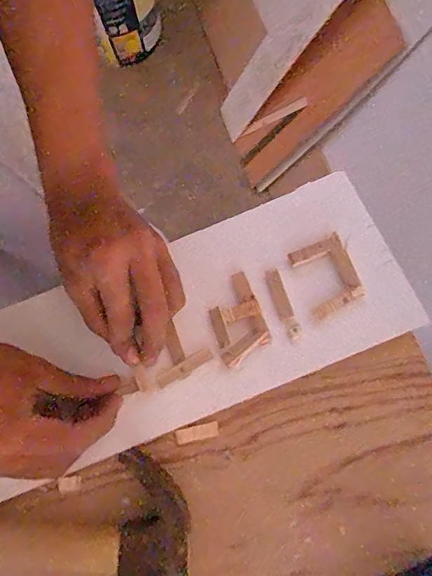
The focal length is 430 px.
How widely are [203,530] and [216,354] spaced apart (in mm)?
131

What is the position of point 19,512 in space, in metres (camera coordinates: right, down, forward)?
(-0.148, 0.170, 0.322)

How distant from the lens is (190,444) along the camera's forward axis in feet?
1.096

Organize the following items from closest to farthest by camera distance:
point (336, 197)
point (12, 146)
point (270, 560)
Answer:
1. point (270, 560)
2. point (336, 197)
3. point (12, 146)

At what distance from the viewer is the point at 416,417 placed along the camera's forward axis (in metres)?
0.327

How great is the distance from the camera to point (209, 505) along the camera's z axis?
326 millimetres

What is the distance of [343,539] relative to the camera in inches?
12.20

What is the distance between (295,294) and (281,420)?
0.329ft

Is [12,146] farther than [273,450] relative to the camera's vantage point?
Yes

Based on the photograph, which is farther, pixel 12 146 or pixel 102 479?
pixel 12 146

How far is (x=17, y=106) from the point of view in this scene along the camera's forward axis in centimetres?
40.3

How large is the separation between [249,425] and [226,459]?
1.22 inches

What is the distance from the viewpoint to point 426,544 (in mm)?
302

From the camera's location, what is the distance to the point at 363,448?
32.8 centimetres

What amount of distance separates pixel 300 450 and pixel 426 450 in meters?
0.094

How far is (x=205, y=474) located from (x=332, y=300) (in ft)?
0.551

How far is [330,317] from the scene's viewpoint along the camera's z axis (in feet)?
1.104

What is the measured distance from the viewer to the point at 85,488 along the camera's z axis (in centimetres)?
32.7

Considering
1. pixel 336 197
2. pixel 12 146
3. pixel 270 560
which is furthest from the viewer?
pixel 12 146

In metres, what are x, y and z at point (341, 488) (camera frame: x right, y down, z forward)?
(0.095, 0.151, 0.322)

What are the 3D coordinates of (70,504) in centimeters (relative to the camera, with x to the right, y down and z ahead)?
(-11.1, 16.4, 32.4)

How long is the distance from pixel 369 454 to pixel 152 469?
16.7 cm
